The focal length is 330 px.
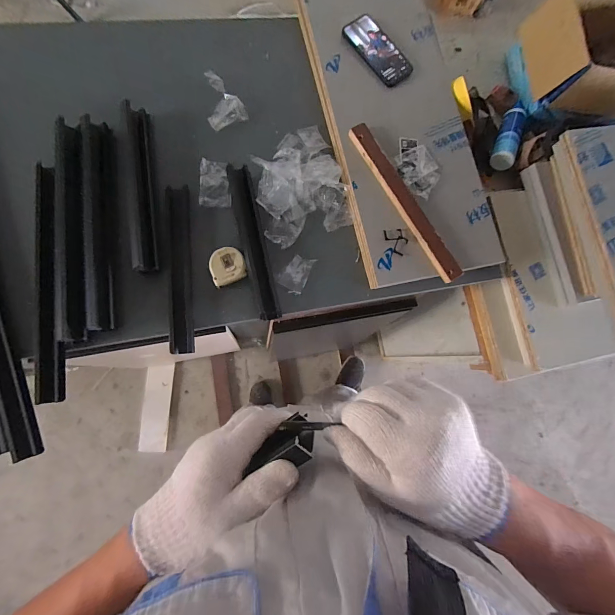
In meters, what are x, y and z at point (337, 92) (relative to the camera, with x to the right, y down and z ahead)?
(0.061, -0.451, 0.692)

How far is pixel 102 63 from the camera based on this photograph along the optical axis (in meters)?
0.613

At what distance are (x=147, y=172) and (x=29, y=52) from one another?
12.06 inches

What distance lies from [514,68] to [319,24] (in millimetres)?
497

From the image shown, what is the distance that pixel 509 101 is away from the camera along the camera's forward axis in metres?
0.833

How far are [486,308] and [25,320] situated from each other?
92.1 cm

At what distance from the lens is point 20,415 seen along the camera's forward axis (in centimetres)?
53.6

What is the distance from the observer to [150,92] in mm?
634

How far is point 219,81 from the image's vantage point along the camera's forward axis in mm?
677

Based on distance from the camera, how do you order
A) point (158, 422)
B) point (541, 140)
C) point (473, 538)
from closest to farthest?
point (473, 538), point (541, 140), point (158, 422)

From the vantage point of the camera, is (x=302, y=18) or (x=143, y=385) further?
(x=143, y=385)

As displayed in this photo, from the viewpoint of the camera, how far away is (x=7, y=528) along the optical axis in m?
1.204

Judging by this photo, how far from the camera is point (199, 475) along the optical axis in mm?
259

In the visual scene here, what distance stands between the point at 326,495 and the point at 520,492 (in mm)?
160

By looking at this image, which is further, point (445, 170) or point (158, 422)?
point (158, 422)

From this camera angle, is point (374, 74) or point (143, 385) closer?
point (374, 74)

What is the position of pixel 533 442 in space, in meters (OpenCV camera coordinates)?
(0.901, 0.539, 1.322)

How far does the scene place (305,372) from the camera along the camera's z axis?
4.494ft

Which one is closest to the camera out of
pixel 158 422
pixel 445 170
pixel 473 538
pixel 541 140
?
pixel 473 538

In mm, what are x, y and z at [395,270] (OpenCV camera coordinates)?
(172, -72, 644)

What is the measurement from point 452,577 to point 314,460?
0.436ft

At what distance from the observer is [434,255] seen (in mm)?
631

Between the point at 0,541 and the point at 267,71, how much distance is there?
1.832 metres
